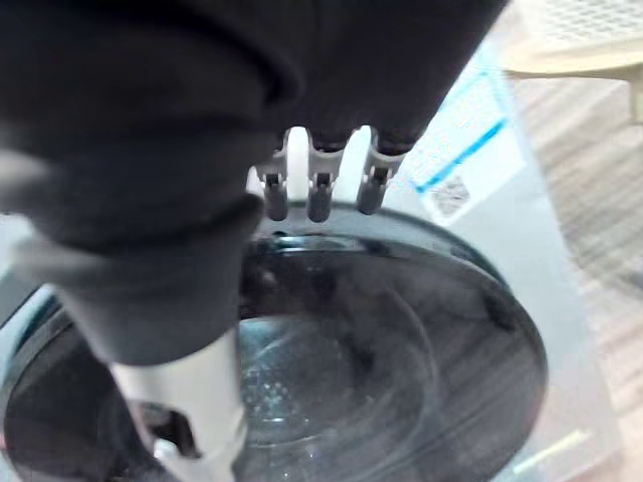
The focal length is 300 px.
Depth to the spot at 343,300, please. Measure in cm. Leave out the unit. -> 19.4
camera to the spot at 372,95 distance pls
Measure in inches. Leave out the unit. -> 2.5
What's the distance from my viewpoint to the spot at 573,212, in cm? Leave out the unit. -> 69.9
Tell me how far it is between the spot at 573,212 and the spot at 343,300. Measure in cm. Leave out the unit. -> 77.9
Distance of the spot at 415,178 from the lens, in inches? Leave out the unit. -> 6.6
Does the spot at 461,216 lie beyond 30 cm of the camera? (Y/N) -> N
